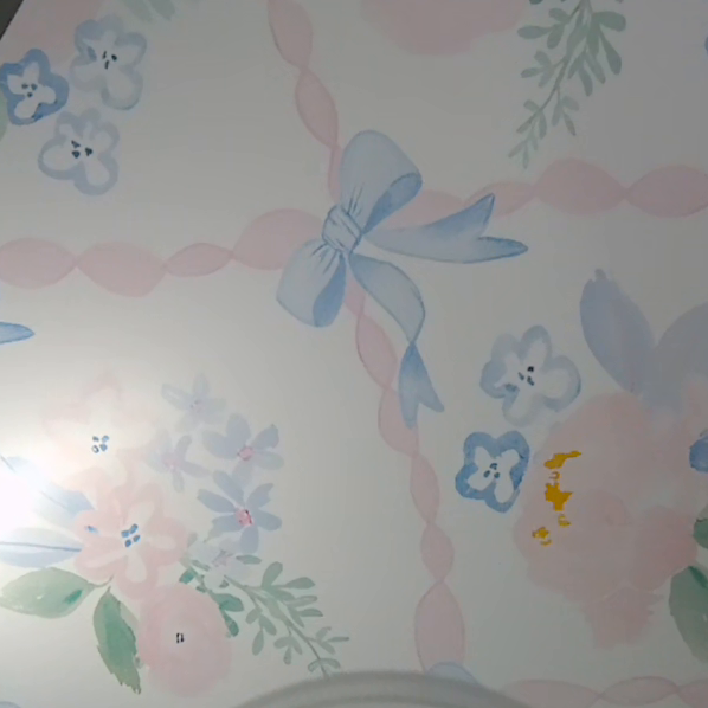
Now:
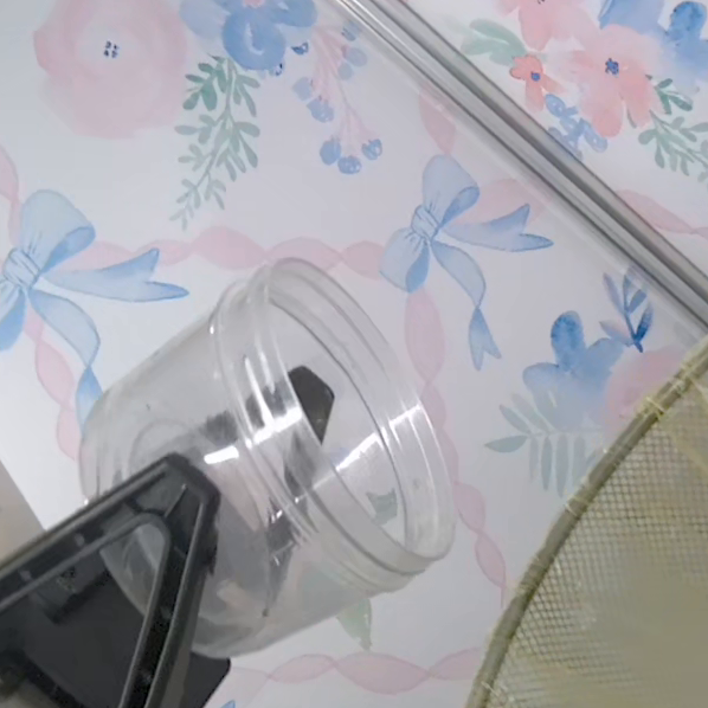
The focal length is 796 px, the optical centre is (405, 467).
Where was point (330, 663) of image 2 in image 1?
[672, 688]
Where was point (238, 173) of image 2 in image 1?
[595, 84]
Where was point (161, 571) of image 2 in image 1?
moved
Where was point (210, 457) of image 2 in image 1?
moved
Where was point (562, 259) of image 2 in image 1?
out of view
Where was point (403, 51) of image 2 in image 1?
out of view
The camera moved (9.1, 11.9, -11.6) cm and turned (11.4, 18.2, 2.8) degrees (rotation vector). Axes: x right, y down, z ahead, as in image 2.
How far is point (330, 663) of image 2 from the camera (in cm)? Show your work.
In image 1: (672, 688)
Lens distortion: small, but non-square pixels can throw off triangulation
Depth by eye ≈ 76.0 cm
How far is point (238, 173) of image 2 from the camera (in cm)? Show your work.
In image 1: (595, 84)
Lens distortion: small, but non-square pixels can throw off triangulation
Depth by eye ≈ 75.5 cm
